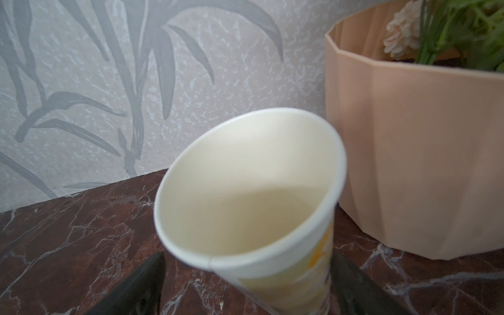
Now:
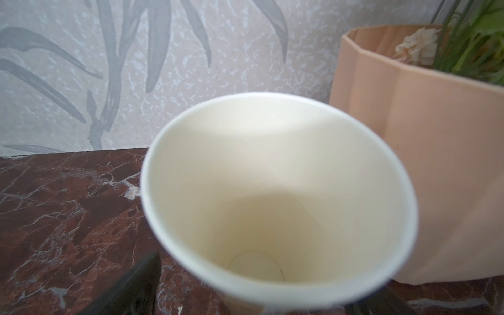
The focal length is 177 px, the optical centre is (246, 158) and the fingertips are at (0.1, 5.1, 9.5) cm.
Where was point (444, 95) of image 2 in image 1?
[412, 84]
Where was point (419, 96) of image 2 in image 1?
[392, 87]
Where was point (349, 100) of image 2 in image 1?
[338, 95]
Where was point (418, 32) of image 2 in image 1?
[407, 6]
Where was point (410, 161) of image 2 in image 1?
[401, 144]
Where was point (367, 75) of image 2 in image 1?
[347, 72]
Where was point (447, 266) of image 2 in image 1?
[471, 237]
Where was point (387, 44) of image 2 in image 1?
[379, 23]
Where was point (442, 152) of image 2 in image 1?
[425, 132]
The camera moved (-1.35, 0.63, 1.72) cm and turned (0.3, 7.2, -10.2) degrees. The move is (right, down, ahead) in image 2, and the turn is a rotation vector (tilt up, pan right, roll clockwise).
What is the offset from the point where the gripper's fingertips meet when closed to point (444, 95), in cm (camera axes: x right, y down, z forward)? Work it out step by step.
In image 1: (412, 84)
Lens distortion: small
With the camera's turn undone = (412, 84) rotated by (-0.3, -7.2, 10.2) degrees = (383, 118)
Parallax in x = 383 - 444 = -61 px
Pixels from centre = 383 - 246 = 137 px
Depth = (focal length × move right - pixels from centre × move ahead) / parallax = (177 × (-1.35) - 137 × 1.72) / (-61) = (-238.95 - 235.64) / (-61) = -474.59 / (-61) = 7.8 cm
Right of the camera ≈ 8.7 cm
Down from the camera ≈ -2.6 cm
Offset = (right, down, depth) - fingertips = (8.7, -2.6, 7.8) - (0.1, 5.1, 9.5) = (8.6, -7.7, -1.7) cm
Between the fingers? no
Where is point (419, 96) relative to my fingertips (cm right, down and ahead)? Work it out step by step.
In image 1: (392, 87)
Lens distortion: small
With the camera's turn undone = (392, 87) rotated by (-0.3, -7.2, 10.2) degrees = (367, 117)
Parallax in x = 367 - 419 = -52 px
Pixels from centre = 367 - 246 = 121 px
Depth = (focal length × move right - pixels from centre × move ahead) / parallax = (177 × (-1.35) - 121 × 1.72) / (-52) = (-238.95 - 208.12) / (-52) = -447.07 / (-52) = 8.6 cm
Right of the camera ≈ 8.5 cm
Down from the camera ≈ -2.8 cm
Offset = (right, down, depth) - fingertips = (8.5, -2.8, 8.6) - (0.1, 5.1, 9.5) = (8.4, -7.9, -0.9) cm
Between the fingers? no
